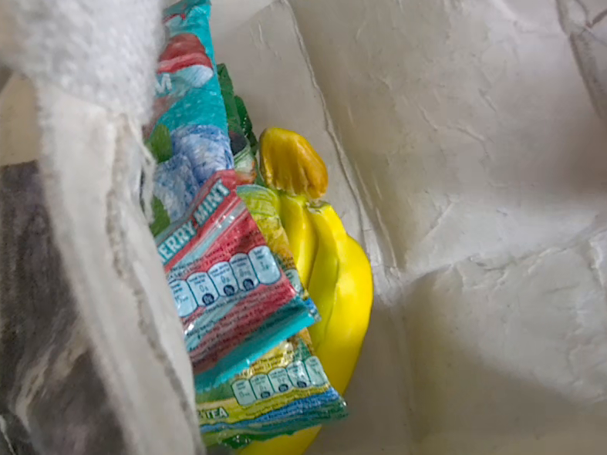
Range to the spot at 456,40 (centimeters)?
roughly 22.2 centimeters
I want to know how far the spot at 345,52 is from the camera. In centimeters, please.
roughly 26.5 centimeters
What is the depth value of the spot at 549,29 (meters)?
roughly 0.205 meters
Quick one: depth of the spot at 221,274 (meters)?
roughly 0.182 meters
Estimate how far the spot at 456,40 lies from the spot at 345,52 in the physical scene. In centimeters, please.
roughly 6.0 centimeters
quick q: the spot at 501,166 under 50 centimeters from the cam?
yes
